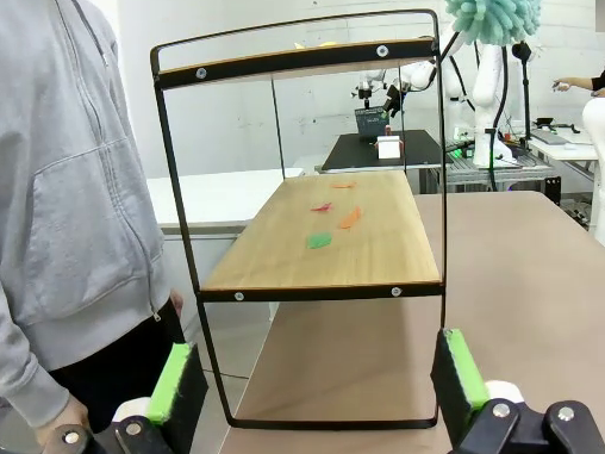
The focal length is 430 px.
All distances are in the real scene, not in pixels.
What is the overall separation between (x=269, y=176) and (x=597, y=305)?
1.15m

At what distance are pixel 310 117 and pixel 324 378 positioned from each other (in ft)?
10.26

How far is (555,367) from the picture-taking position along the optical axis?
0.41 meters

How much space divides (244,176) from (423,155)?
38.35 inches

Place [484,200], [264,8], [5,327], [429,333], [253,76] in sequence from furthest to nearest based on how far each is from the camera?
[264,8] > [484,200] > [429,333] > [5,327] > [253,76]

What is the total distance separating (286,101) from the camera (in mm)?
3399

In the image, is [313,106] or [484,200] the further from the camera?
[313,106]

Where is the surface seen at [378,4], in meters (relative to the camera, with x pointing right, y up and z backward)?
(0.589, 1.715, -2.982)

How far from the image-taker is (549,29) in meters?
2.85

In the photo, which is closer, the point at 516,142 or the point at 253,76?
the point at 253,76

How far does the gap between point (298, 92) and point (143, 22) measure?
167.1 cm

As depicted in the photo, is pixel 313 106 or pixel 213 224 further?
pixel 313 106

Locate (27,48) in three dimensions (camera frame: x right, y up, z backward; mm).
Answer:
(-323, 213, -406)

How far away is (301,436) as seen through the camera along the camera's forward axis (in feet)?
1.25

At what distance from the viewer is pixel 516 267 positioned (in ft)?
2.14

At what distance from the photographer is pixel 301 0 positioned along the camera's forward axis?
9.956 ft

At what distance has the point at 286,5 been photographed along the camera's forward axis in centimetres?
305.5

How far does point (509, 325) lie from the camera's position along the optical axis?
0.51 metres

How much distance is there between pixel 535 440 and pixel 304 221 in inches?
16.18

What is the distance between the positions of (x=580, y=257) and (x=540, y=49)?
3.07 m

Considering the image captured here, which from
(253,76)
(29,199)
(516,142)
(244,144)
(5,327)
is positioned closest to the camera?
(253,76)

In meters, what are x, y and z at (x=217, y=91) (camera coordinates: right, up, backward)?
(-0.603, 0.970, -2.924)

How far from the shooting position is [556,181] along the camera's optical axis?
1.80m
